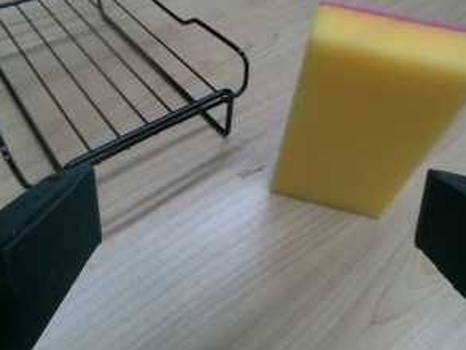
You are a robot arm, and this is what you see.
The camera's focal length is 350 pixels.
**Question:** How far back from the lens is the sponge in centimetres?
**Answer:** 14 centimetres

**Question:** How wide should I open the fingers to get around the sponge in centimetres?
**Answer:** 7 centimetres

